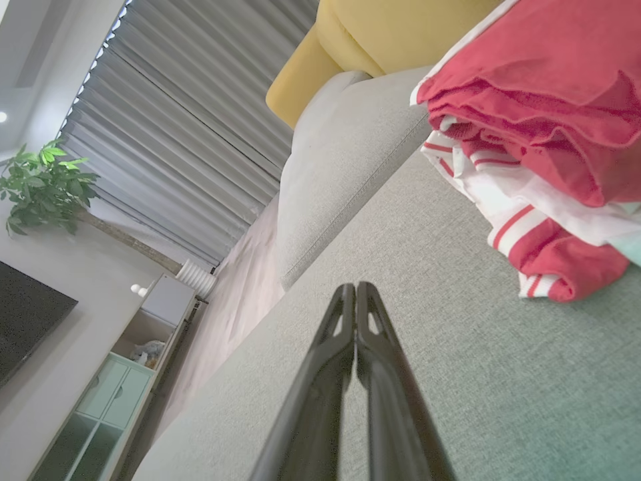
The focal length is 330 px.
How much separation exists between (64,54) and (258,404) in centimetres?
416.7

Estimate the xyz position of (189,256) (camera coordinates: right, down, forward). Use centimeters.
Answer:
(-155.6, 19.6, 409.4)

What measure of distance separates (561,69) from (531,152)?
0.129 feet

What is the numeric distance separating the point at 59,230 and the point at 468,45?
3825 mm

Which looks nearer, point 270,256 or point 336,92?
point 336,92

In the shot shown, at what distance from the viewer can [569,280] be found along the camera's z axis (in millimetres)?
118

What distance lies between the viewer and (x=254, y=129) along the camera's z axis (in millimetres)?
3659

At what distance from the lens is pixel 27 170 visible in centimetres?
294.2

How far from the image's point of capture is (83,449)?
1839mm

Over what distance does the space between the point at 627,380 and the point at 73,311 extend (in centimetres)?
331.5

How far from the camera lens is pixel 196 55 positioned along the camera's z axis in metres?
3.36

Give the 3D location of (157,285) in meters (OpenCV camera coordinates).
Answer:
(-1.393, 0.394, 2.935)

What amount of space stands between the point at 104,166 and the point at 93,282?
142.1 centimetres

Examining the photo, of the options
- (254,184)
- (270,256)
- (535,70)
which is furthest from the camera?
(254,184)

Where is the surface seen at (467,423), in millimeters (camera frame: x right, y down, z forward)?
(66, 82, 135)

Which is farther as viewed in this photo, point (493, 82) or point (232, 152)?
point (232, 152)

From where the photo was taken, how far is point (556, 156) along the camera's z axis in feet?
0.37

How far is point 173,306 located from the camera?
9.465ft

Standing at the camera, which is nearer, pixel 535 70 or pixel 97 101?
pixel 535 70

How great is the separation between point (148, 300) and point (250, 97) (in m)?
2.20

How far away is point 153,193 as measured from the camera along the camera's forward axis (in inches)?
153.06

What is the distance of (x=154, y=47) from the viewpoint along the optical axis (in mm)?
3331

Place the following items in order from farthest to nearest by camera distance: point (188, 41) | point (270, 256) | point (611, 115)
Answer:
point (188, 41), point (270, 256), point (611, 115)
